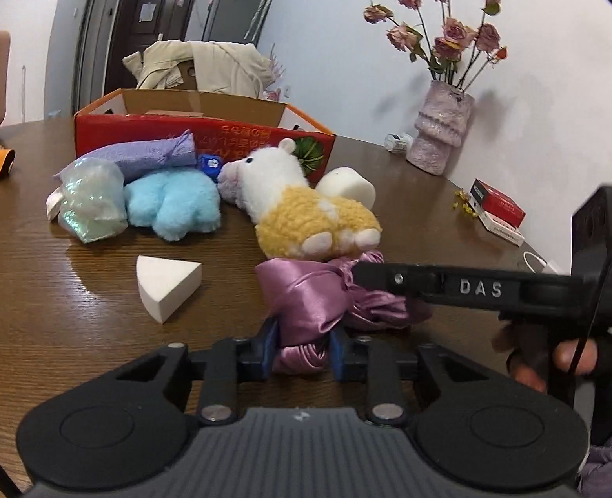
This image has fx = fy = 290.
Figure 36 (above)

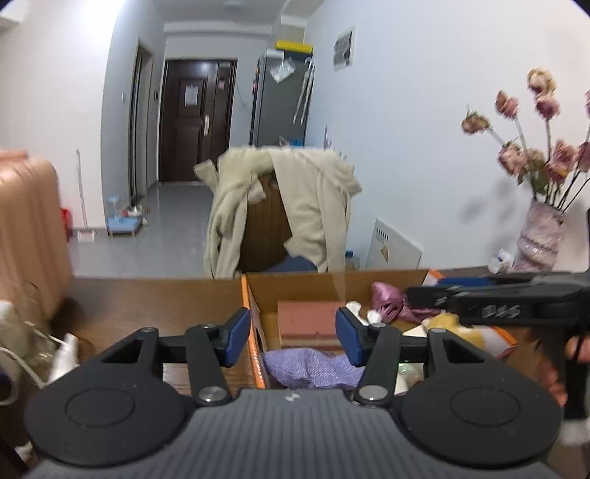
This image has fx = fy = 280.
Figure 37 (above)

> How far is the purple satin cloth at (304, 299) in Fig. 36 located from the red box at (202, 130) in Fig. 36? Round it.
25 cm.
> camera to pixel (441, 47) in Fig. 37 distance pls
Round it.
83 cm.
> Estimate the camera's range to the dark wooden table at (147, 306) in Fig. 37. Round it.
38 cm.
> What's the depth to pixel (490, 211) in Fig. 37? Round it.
75 cm.
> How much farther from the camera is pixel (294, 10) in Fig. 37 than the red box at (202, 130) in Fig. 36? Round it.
209 cm.
